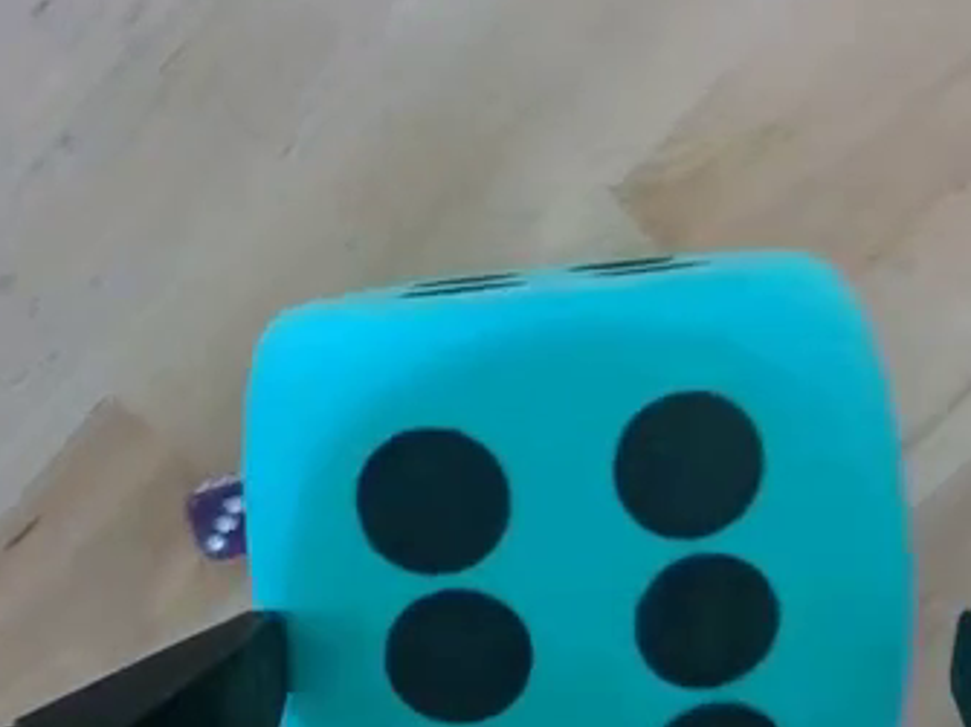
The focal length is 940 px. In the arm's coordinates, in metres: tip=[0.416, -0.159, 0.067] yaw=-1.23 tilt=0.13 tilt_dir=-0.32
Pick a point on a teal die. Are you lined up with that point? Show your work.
Teal die: at (575, 577)
Spot straight below the gripper: (621, 633)
Offset right in the picture ≈ -0.005 m
Offset up in the picture ≈ 0.007 m
Picture right, in the arm's axes = (cos(yaw), sin(yaw)) = (cos(-1.23), sin(-1.23)) = (0.334, -0.942)
Picture up, in the arm's axes = (-sin(yaw), cos(yaw)) = (0.942, 0.334)
Move = offset right × picture right + offset up × picture up = -0.005 × (0.334, -0.942) + 0.007 × (0.942, 0.334) = (0.005, 0.007) m
Target = tip + move = (0.416, -0.159) + (0.005, 0.007) = (0.421, -0.152) m
Length of the move = √(0.005² + 0.007²) = 0.009 m
Lined up (within 0.02 m)? 0.009 < 0.02, so yes
